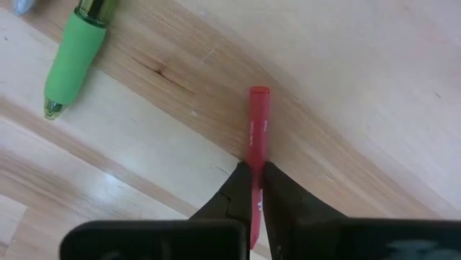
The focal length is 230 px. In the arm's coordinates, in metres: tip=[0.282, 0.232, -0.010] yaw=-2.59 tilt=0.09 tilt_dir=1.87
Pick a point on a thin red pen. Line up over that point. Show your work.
Thin red pen: at (257, 137)
Where the gripper would land: (252, 167)
Error right in the picture ≈ 0.002 m
Error up in the picture ≈ 0.018 m
Picture right, in the arm's axes = (cos(yaw), sin(yaw)) = (cos(-2.59), sin(-2.59)) = (-0.852, -0.524)
Picture up, in the arm's axes = (-sin(yaw), cos(yaw)) = (0.524, -0.852)
Move = error right × picture right + error up × picture up = 0.002 × (-0.852, -0.524) + 0.018 × (0.524, -0.852) = (0.008, -0.016) m
New position = tip + move = (0.282, 0.232) + (0.008, -0.016) = (0.290, 0.216) m
Length of the move = √(0.008² + (-0.016)²) = 0.018 m
Lined up already (within 0.02 m)? 0.018 < 0.02, so yes
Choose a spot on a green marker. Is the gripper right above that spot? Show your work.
Green marker: at (73, 53)
Where the gripper would land: (252, 167)
Error right in the picture ≈ -0.069 m
Error up in the picture ≈ 0.053 m
Picture right, in the arm's axes = (cos(yaw), sin(yaw)) = (cos(-2.59), sin(-2.59)) = (-0.852, -0.524)
Picture up, in the arm's axes = (-sin(yaw), cos(yaw)) = (0.524, -0.852)
Move = error right × picture right + error up × picture up = -0.069 × (-0.852, -0.524) + 0.053 × (0.524, -0.852) = (0.087, -0.009) m
New position = tip + move = (0.282, 0.232) + (0.087, -0.009) = (0.369, 0.223) m
Length of the move = √(0.087² + (-0.009)²) = 0.087 m
Lined up (within 0.02 m)? 0.087 ≥ 0.02, so no
